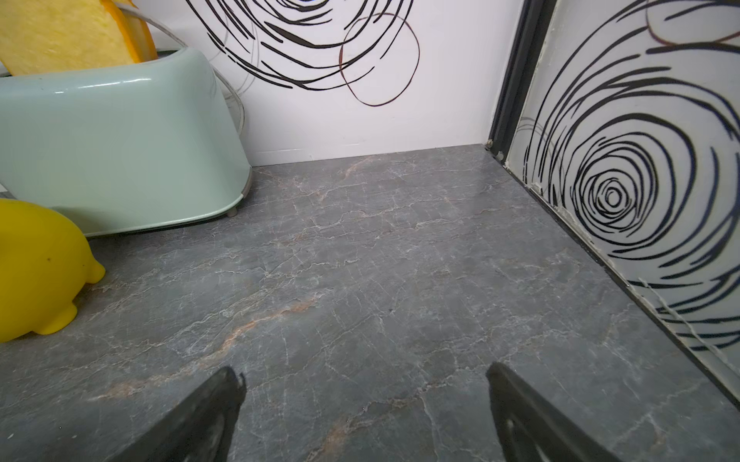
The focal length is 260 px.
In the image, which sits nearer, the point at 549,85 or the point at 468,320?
the point at 468,320

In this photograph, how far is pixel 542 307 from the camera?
0.719ft

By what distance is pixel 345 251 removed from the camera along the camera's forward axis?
282 millimetres

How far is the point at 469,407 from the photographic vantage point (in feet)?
0.560

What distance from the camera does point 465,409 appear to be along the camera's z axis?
170mm

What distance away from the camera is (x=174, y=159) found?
26.4 cm

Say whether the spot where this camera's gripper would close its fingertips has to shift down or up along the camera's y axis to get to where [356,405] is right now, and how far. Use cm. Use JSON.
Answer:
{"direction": "down", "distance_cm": 6.0}

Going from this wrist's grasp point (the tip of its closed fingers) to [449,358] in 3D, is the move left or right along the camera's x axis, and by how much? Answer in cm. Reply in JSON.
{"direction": "right", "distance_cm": 6.5}

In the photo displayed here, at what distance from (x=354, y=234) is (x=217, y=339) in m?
0.162

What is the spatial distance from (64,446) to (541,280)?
37.8cm

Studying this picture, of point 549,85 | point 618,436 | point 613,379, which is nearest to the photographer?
point 618,436

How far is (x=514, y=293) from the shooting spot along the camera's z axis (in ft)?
0.758

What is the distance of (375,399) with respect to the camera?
0.178 metres

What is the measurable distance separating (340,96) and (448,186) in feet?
0.723

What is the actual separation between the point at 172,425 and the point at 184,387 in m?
0.162

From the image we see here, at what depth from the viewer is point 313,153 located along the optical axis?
47.2cm

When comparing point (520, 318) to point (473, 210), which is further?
point (473, 210)

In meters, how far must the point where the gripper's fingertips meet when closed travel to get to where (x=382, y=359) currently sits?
0.111

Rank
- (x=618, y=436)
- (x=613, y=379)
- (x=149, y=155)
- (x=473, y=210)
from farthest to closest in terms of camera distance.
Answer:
1. (x=473, y=210)
2. (x=149, y=155)
3. (x=613, y=379)
4. (x=618, y=436)

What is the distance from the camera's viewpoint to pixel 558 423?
65 mm

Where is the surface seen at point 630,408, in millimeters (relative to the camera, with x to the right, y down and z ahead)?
(172, 106, 165)

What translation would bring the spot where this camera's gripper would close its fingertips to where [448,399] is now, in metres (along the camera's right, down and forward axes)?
(0.058, 0.056, 0.080)

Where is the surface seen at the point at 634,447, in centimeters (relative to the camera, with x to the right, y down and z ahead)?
(16.0, 11.9, 15.1)

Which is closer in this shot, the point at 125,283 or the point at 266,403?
the point at 266,403

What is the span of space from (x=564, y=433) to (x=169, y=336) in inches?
10.61

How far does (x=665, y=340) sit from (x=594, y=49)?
288mm

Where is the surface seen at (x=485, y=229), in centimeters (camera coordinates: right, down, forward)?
(14.0, -0.1, 29.2)
